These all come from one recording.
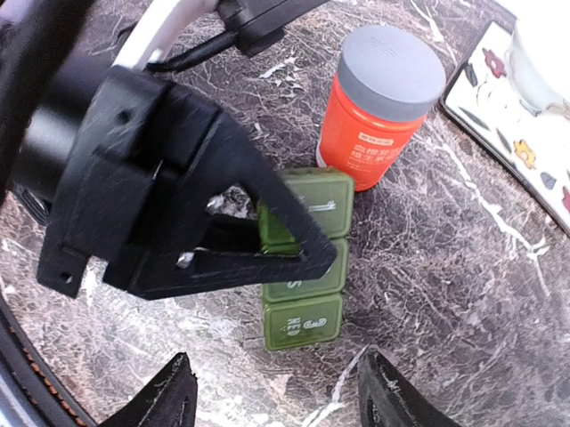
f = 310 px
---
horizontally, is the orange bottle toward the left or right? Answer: Right
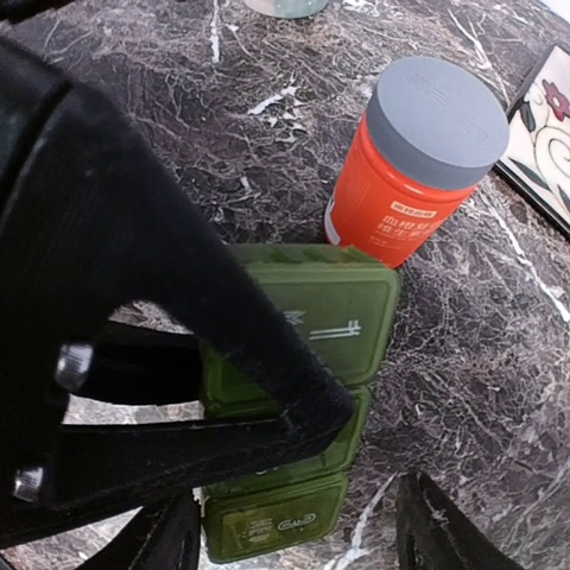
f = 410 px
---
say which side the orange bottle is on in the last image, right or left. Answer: Right
